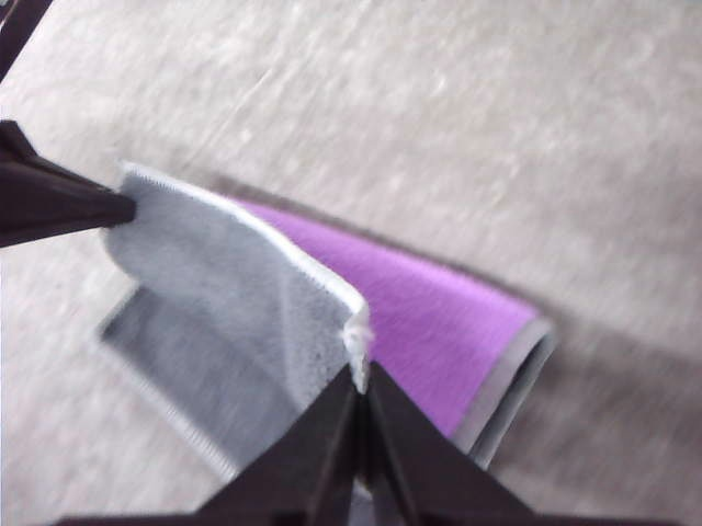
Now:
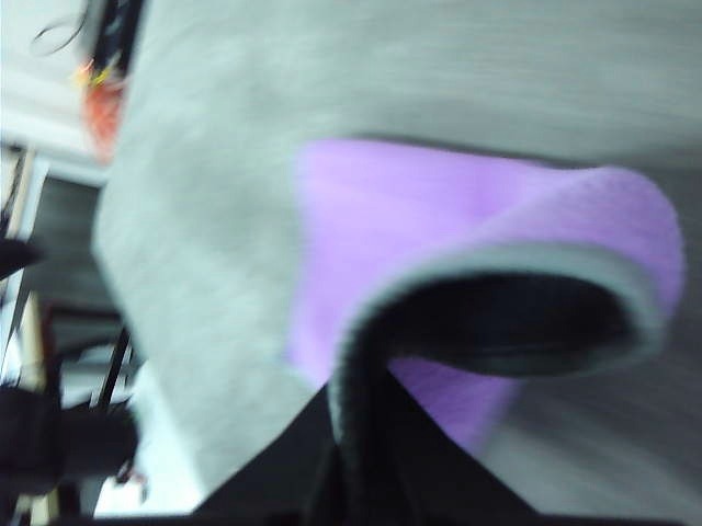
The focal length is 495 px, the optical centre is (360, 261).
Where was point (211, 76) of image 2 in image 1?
[75, 127]
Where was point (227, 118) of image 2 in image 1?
[84, 167]
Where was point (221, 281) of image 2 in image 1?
[42, 317]
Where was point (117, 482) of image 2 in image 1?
out of view
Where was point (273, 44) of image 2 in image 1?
[144, 112]
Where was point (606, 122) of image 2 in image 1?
[376, 207]
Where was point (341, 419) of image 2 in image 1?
on the gripper
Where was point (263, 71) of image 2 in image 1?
[130, 132]
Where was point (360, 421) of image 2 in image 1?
on the gripper
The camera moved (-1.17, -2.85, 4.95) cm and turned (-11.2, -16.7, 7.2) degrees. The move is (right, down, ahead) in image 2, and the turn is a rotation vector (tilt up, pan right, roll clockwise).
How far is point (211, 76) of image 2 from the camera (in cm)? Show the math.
Match in image 1: (75, 127)
Lens distortion: small
Without the rotation = (75, 127) rotated by (11.2, 16.7, -7.2) degrees = (213, 66)
Shift in y = 66 - 76 = -10 px
Pixels from centre = 66 - 261 = -195 px
Depth = (focal length * move down - pixels from centre * move ahead) / shift = (495 * (-2.85) - (-195) * 4.95) / (-10) = (-1410.75 - (-965.25)) / (-10) = -445.5 / (-10) = 44.5 cm
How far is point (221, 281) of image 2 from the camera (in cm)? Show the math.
Match in image 1: (42, 317)
Lens distortion: small
Without the rotation = (42, 317) rotated by (11.2, 16.7, -7.2) degrees = (222, 245)
Shift in y = 245 - 281 = -36 px
Pixels from centre = 245 - 261 = -16 px
Depth = (focal length * move down - pixels from centre * move ahead) / shift = (495 * (-2.85) - (-16) * 4.95) / (-36) = (-1410.75 - (-79.2)) / (-36) = -1331.55 / (-36) = 37.0 cm
